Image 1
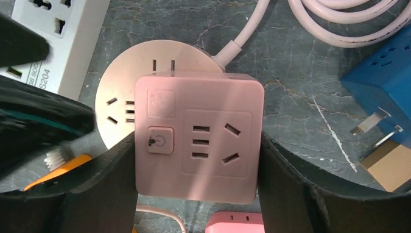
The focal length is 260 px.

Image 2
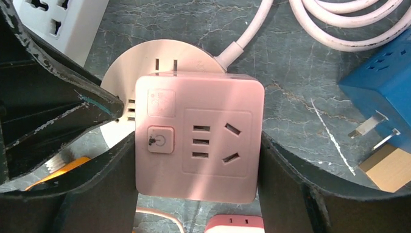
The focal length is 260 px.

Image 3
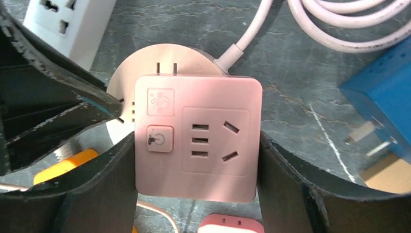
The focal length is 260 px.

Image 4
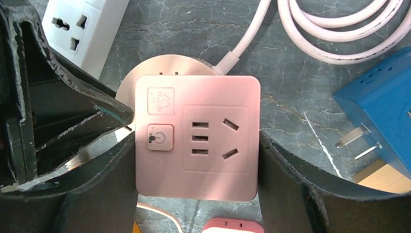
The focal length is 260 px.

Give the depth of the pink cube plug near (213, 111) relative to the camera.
4.7 inches
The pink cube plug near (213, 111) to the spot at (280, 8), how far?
4.7 inches
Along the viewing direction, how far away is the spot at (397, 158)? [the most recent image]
5.9 inches
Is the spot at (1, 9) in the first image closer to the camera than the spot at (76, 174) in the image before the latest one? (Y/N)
N
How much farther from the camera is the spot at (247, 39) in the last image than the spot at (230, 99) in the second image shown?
3.2 inches
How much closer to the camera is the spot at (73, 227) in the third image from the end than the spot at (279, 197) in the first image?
1.3 inches
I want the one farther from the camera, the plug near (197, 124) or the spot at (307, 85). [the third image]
the spot at (307, 85)
